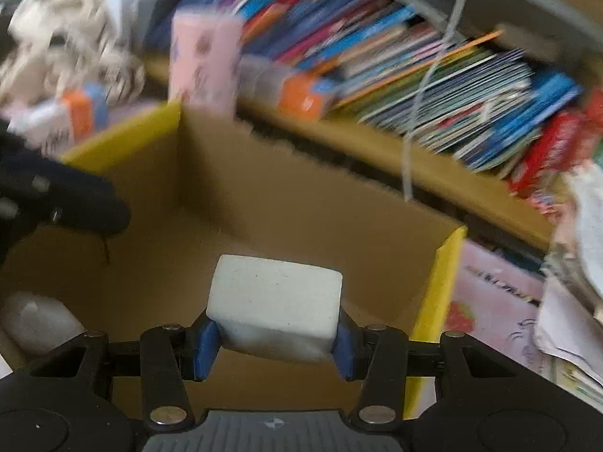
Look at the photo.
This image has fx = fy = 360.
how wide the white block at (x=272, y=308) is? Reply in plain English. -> About 4.6 cm across.
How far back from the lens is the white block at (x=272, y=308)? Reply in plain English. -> It's roughly 12.1 cm from the lens.
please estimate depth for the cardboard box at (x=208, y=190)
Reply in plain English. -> Looks like 30.2 cm.
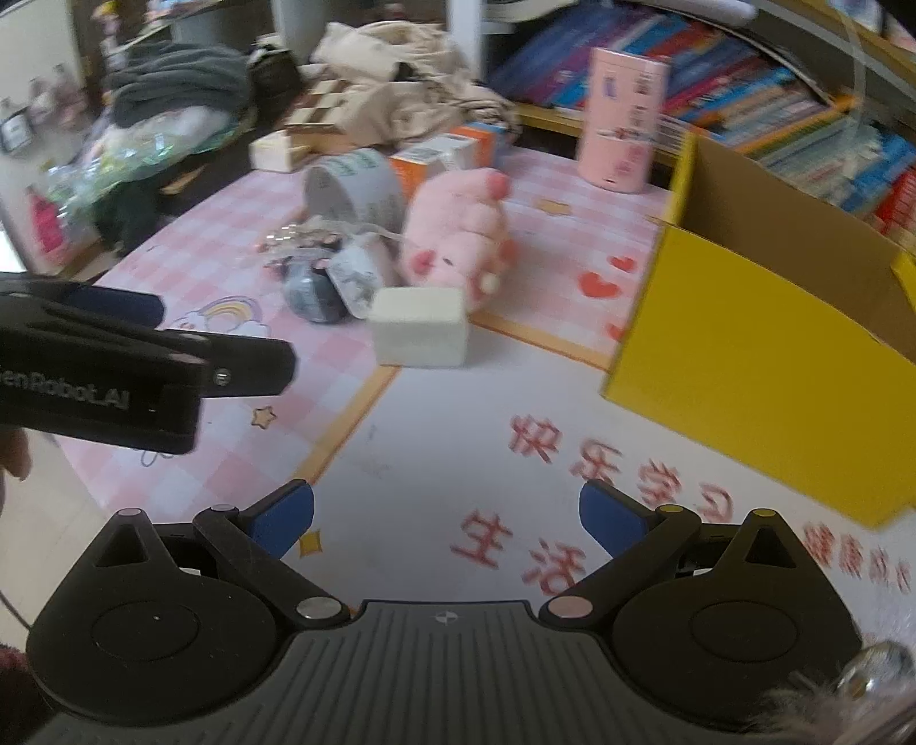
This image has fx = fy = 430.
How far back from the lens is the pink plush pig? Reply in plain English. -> It's roughly 26.0 cm from the lens.
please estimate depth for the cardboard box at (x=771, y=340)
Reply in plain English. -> Looks like 15.0 cm.
